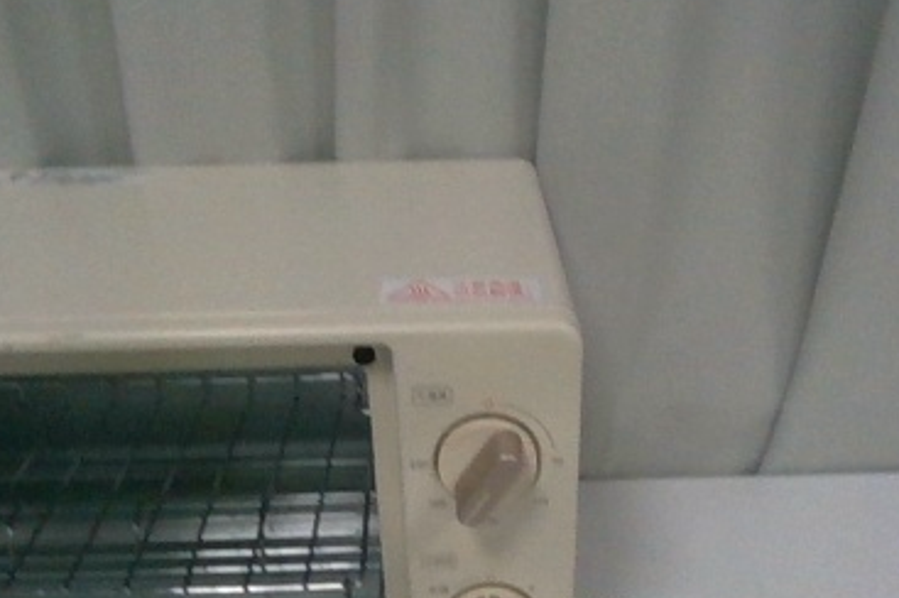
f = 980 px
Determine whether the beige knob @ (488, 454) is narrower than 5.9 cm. yes
